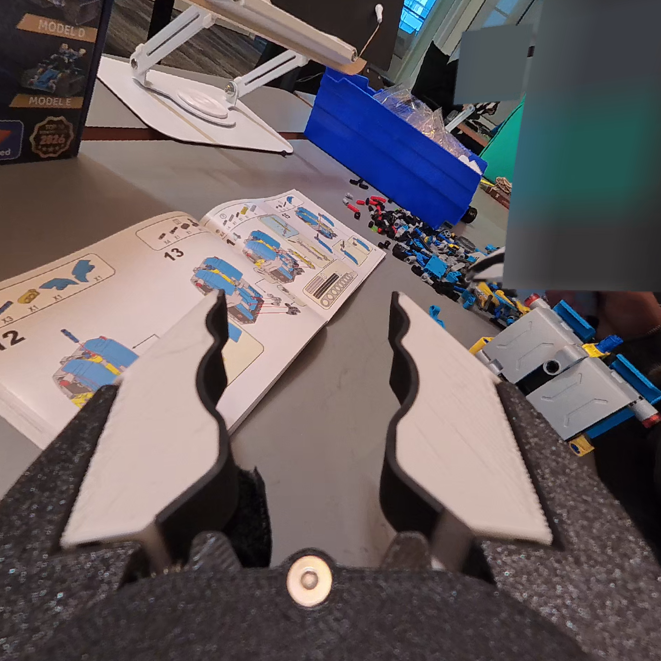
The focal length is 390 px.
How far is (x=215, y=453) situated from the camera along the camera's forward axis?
73 mm

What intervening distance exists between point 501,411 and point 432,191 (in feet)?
1.841

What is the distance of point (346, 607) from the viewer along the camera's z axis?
0.049m

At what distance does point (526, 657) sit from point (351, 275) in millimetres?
323

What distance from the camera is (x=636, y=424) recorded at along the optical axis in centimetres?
41.1

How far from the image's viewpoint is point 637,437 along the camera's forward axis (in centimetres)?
39.2

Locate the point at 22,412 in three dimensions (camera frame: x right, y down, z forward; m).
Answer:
(-0.121, 0.032, 0.147)

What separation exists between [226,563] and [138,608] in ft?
0.040

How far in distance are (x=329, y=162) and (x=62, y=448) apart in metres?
0.592

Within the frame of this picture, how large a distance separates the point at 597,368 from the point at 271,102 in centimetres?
68.1

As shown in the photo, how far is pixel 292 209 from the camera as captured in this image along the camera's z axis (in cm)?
40.2

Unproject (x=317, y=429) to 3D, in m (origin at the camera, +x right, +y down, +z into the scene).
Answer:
(-0.008, 0.056, 0.220)

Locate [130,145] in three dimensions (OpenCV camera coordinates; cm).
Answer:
(-17.6, -16.4, 33.3)

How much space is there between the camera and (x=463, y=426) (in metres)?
0.081

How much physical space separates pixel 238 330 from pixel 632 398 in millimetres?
191

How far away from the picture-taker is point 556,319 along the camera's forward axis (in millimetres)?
197

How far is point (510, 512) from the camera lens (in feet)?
0.215

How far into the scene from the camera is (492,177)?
1428 millimetres
